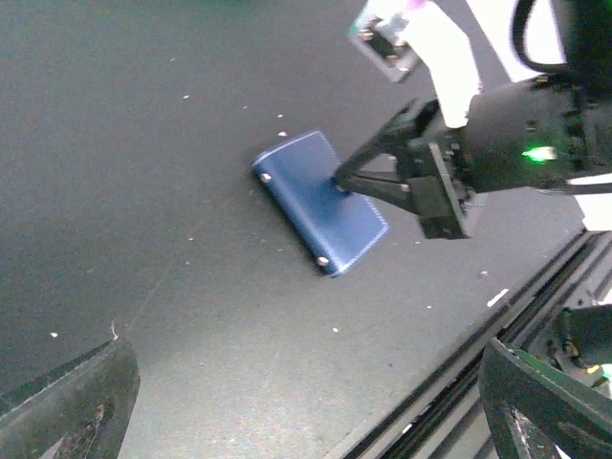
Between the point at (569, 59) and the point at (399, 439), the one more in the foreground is the point at (569, 59).
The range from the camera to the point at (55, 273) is 0.193 m.
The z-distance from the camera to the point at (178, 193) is 0.243 m.
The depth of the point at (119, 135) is 0.235 m.
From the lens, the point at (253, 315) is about 0.244 m away.
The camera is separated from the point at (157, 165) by 0.241 m.
